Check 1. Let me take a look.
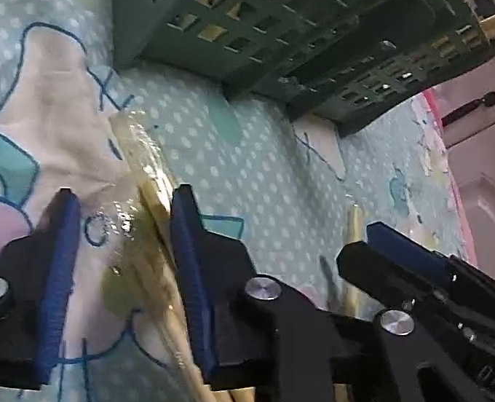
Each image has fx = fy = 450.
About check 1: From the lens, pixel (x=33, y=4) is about 118 mm away.
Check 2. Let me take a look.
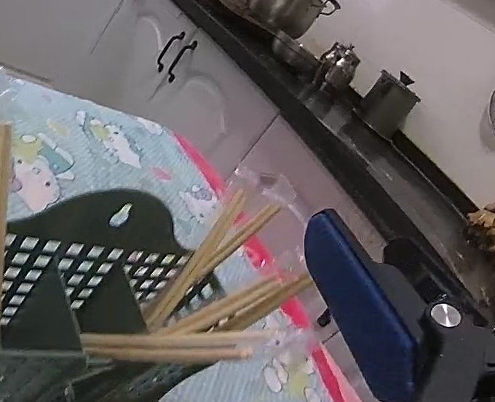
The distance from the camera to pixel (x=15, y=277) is 248 mm.
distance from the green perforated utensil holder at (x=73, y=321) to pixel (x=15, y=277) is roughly 56 mm
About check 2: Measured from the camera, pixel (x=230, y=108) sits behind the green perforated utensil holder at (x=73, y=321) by 717 mm.
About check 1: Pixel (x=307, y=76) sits 206 mm from the camera.
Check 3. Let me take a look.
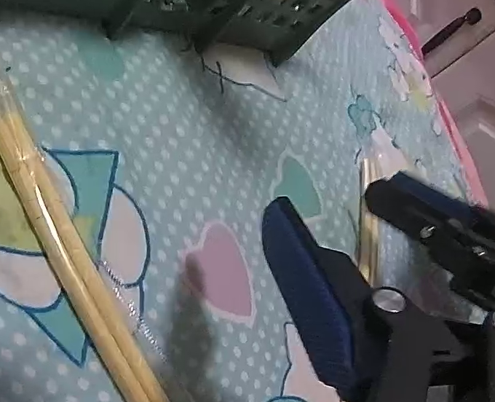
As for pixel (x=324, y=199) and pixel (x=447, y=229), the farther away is pixel (x=324, y=199).
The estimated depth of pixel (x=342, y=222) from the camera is 227 mm.
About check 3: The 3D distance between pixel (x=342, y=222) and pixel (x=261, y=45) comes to 101 mm.
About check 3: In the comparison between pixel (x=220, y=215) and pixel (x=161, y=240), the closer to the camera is pixel (x=161, y=240).
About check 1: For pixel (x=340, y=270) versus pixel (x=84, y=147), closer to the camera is pixel (x=84, y=147).
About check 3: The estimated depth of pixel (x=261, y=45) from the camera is 231 mm.
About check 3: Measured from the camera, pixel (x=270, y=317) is 171 mm away.
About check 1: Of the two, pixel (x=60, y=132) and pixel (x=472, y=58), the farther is pixel (x=472, y=58).
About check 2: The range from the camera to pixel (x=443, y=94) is 1178 mm.
